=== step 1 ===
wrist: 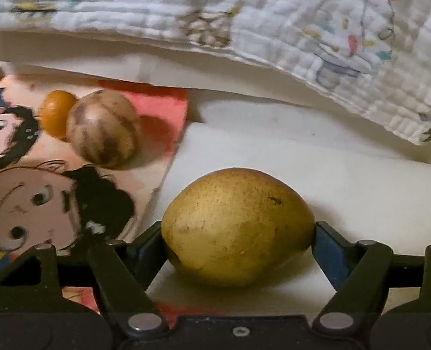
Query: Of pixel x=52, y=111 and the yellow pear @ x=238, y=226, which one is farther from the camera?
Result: pixel x=52, y=111
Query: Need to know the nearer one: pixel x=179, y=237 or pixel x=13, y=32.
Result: pixel x=179, y=237
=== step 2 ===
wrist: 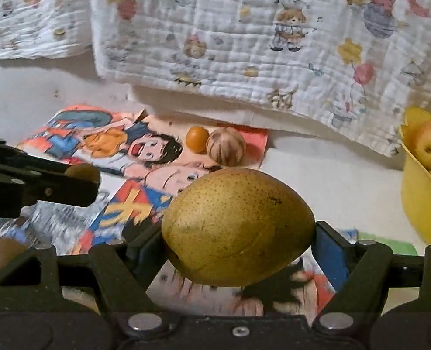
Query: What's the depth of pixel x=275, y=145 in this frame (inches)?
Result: 18.0 in
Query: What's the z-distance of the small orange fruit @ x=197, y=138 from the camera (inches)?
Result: 17.3 in
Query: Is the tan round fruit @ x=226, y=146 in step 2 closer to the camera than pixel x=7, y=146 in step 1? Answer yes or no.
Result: no
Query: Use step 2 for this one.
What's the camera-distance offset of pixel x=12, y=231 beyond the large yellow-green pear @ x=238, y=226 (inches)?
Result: 7.5 in
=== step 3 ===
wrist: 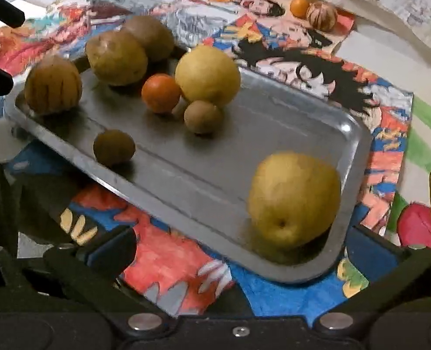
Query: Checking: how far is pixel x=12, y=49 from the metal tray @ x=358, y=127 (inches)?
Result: 16.5 in
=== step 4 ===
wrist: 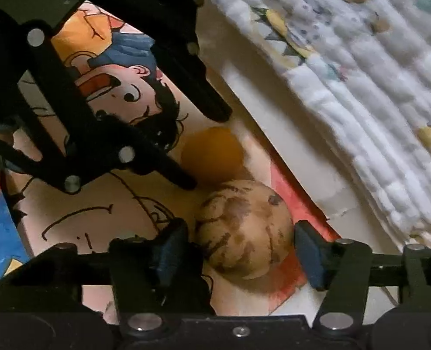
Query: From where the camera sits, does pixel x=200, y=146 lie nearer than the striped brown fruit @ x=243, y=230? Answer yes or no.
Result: no
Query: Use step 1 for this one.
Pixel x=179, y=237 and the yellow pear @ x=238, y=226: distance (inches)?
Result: 0.9 in
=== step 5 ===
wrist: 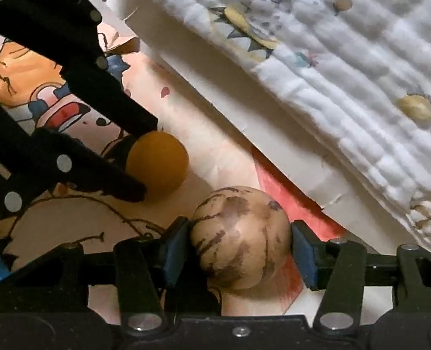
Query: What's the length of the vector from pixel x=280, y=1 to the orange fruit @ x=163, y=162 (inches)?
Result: 3.7 in
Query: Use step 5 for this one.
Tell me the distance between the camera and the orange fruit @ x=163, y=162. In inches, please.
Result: 6.3 in
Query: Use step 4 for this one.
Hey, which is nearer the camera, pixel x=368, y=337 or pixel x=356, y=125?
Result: pixel x=368, y=337
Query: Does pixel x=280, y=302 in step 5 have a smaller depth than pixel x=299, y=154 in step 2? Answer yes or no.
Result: yes
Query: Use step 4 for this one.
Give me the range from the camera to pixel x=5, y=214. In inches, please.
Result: 5.1 in
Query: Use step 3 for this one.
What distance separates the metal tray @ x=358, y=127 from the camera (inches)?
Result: 11.0 in
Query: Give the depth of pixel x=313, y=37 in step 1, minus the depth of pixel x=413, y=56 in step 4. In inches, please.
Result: 2.2 in
